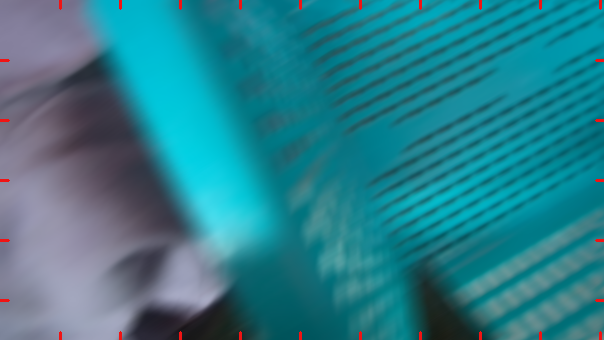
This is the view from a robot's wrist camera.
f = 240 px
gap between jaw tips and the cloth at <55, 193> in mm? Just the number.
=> 88
